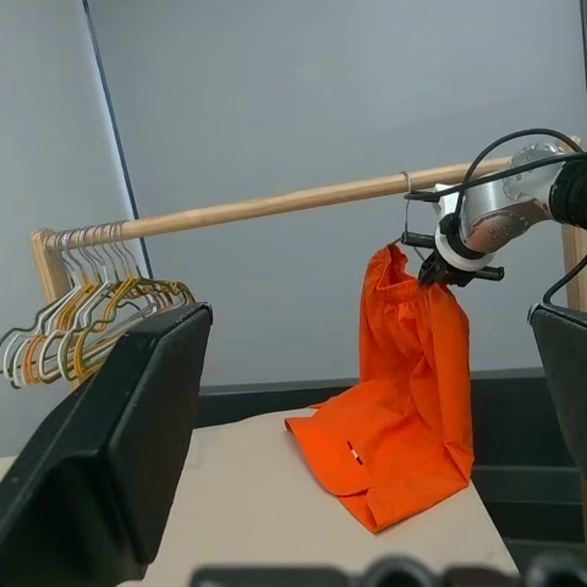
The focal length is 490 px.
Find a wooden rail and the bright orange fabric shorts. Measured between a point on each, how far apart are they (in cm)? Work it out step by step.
Wooden rail: at (301, 202), depth: about 64.2 cm
Bright orange fabric shorts: at (405, 391), depth: about 62.2 cm
Offset across the image: about 28.2 cm
Depth offset = 64.2 - 62.2 = 2.0 cm
Distance = sqrt(offset across the image^2 + depth offset^2) = sqrt(28.2^2 + 2.0^2) = 28.3 cm
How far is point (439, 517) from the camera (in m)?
0.431
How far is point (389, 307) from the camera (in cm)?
61.9
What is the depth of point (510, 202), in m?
0.427
